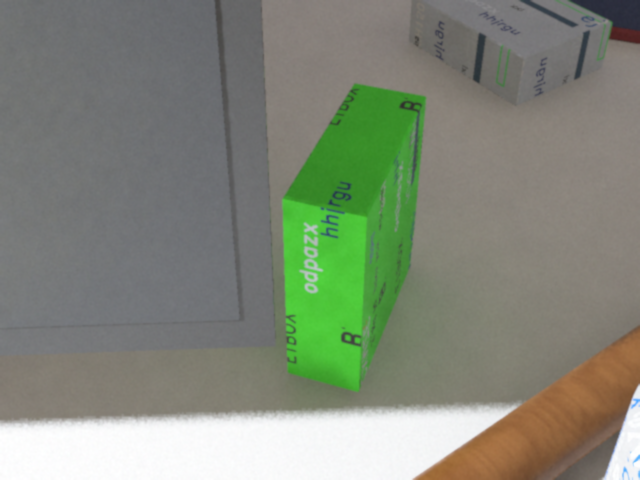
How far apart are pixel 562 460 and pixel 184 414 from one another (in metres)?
0.131

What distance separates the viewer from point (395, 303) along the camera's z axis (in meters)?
0.365

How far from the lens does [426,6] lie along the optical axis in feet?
1.657

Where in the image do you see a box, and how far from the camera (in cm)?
(512, 42), 47.0 cm

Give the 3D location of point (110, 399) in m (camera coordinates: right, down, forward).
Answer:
(-0.076, 0.058, 0.327)

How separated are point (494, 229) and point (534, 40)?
0.127 m

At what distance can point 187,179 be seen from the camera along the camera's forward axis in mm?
205

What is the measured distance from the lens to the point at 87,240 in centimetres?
21.5

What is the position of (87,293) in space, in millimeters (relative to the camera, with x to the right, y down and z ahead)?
(-58, 13, 226)

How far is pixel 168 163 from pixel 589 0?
1.398 feet

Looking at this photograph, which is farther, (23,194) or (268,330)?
(268,330)

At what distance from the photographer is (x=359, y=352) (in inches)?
12.41

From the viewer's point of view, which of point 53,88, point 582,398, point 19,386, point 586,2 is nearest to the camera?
point 53,88

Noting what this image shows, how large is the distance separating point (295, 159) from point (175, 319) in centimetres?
21.7

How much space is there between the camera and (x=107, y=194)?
0.677 ft

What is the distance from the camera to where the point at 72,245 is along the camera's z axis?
0.216 meters

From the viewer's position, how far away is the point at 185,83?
189 millimetres

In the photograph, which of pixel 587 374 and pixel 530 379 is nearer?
pixel 587 374
